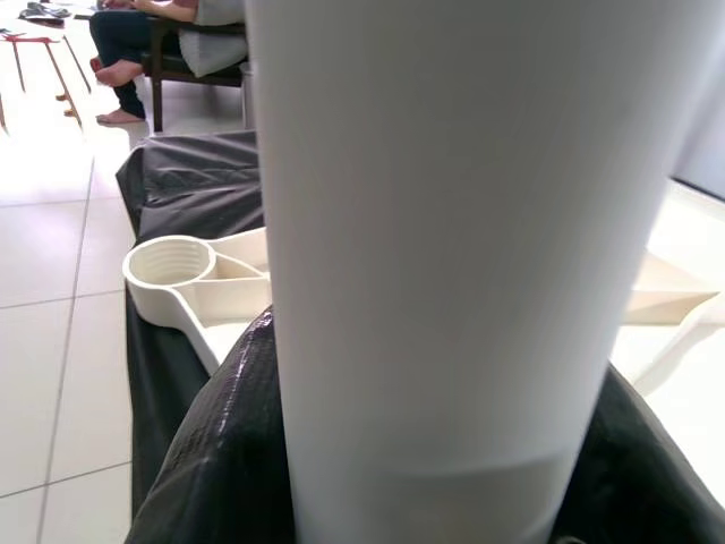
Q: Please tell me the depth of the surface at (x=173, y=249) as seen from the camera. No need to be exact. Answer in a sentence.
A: It's 28 cm away.
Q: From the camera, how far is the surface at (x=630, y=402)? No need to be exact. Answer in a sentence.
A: The camera is 6 cm from the surface at (x=630, y=402).
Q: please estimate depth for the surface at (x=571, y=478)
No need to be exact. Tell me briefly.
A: Close to 6 cm.
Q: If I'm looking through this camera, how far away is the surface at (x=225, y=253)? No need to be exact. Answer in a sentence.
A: Its depth is about 29 cm.
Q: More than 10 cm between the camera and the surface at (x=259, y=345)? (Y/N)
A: N
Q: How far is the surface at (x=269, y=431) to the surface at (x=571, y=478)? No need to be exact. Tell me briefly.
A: 4 cm
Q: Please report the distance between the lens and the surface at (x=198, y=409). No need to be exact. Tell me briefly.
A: About 6 cm from the camera.
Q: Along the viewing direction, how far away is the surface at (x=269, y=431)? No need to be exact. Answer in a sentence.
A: It's 6 cm away.
